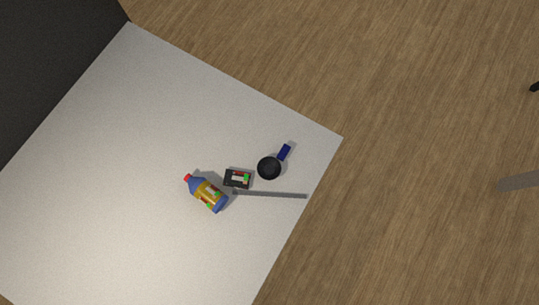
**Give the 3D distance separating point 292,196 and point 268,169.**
125 mm

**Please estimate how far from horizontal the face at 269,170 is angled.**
1°

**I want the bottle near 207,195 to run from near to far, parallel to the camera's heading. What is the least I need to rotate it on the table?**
52°

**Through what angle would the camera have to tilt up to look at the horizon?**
75°

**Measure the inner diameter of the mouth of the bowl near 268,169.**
81 mm

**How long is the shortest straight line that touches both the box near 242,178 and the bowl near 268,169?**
23 mm

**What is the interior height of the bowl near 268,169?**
21 mm

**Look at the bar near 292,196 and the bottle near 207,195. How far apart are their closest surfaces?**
21 mm

